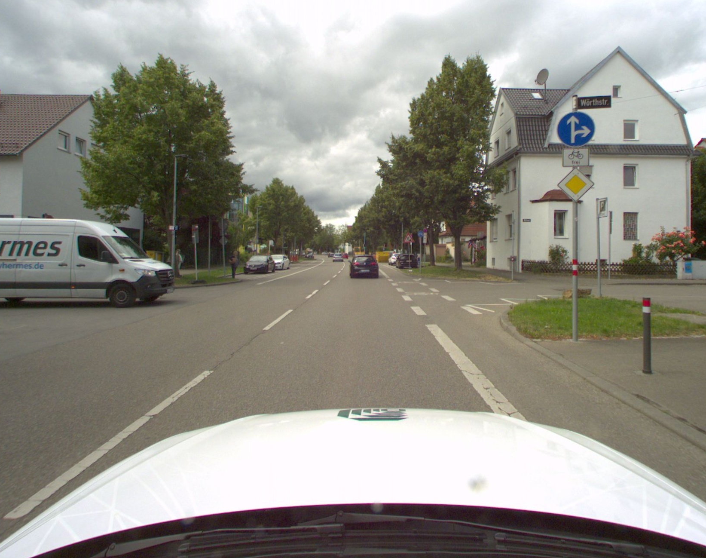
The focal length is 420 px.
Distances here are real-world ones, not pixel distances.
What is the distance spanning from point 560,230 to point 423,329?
69.8 ft

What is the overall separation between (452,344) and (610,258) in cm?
2406

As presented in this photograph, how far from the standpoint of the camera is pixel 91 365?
6064 millimetres

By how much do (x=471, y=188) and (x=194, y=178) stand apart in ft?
54.0

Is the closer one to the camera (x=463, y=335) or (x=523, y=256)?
(x=463, y=335)

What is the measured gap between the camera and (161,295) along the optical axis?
14005mm

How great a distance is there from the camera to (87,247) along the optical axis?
13063 millimetres

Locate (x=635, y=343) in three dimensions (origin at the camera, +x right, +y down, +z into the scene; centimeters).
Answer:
(450, 100, 655)

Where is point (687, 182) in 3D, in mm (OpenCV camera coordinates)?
(21204, -6006, 25310)

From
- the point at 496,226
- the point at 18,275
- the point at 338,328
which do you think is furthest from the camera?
the point at 496,226

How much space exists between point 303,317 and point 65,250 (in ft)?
25.1

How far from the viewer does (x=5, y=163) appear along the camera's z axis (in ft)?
73.4

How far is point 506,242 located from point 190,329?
973 inches

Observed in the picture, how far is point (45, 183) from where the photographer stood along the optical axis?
2409 centimetres

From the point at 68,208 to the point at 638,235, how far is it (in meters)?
35.7

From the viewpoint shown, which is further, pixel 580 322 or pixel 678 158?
pixel 678 158

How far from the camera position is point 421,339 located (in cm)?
737

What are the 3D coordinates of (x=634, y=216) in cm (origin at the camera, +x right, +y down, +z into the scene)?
(1796, -391, 2577)

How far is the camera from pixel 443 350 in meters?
6.49

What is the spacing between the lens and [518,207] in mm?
26323

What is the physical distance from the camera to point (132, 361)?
6.20 m

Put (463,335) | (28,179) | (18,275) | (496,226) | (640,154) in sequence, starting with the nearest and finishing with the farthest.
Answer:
(463,335) → (18,275) → (28,179) → (640,154) → (496,226)

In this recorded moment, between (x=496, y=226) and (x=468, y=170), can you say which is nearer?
(x=468, y=170)
